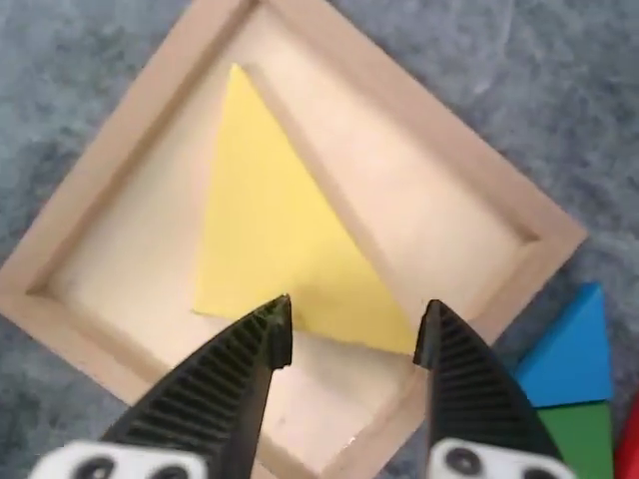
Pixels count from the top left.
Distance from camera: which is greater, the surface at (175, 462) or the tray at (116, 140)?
the tray at (116, 140)
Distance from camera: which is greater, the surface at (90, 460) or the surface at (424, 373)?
the surface at (424, 373)
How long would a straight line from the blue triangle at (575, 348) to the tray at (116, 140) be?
about 143 mm
